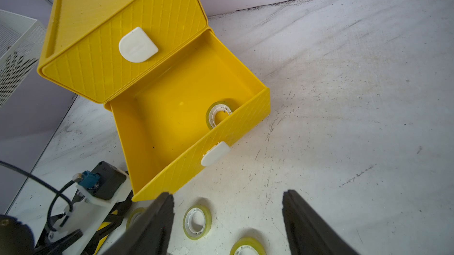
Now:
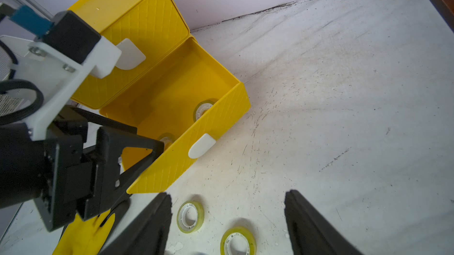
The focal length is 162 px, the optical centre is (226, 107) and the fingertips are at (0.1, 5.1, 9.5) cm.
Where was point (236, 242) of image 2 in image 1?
[246, 254]
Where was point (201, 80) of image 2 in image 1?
[215, 77]
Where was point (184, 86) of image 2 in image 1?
[196, 83]
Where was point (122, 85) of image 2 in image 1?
[130, 79]
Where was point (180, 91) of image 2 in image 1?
[191, 88]
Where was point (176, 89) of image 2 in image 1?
[186, 85]
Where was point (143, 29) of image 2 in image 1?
[157, 17]
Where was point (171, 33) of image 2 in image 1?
[187, 24]
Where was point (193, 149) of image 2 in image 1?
[206, 156]
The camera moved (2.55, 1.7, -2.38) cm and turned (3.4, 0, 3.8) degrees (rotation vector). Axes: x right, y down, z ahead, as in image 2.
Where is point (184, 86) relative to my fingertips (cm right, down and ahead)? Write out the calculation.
In image 1: (196, 83)
Lens distortion: small
Corrected for the turn = (196, 83) rotated by (-3.4, 0, -3.8) degrees = (195, 95)
Parallax in x = 195 - 184 = 11 px
Pixels from centre = 195 - 226 = -31 px
Depth = (focal length · move right - pixels from centre · move ahead) / parallax = (162 · 2.55 - (-31) · (-2.38)) / 11 = (413.1 - 73.78) / 11 = 339.32 / 11 = 30.8 cm
Right of the camera ≈ -7.9 cm
Down from the camera ≈ -3.6 cm
Offset = (right, down, depth) - fingertips = (-7.9, -3.6, 30.8) - (0.1, 5.1, 9.5) = (-8.0, -8.7, 21.3) cm
Is that point where the fingertips would close? no
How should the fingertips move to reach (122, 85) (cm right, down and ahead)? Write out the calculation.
In image 1: (130, 79)
Lens distortion: small
Corrected for the turn = (130, 79) rotated by (-3.4, 0, -3.8) degrees = (129, 95)
Parallax in y = 95 - 85 = 10 px
Pixels from centre = 95 - 107 = -12 px
Depth = (focal length · move down - pixels from centre · move ahead) / parallax = (162 · 1.7 - (-12) · (-2.38)) / 10 = (275.4 - 28.56) / 10 = 246.84 / 10 = 24.7 cm
Right of the camera ≈ -15.9 cm
Down from the camera ≈ -3.0 cm
Offset = (right, down, depth) - fingertips = (-15.9, -3.0, 24.7) - (0.1, 5.1, 9.5) = (-16.0, -8.1, 15.2) cm
Is that point where the fingertips would close? no
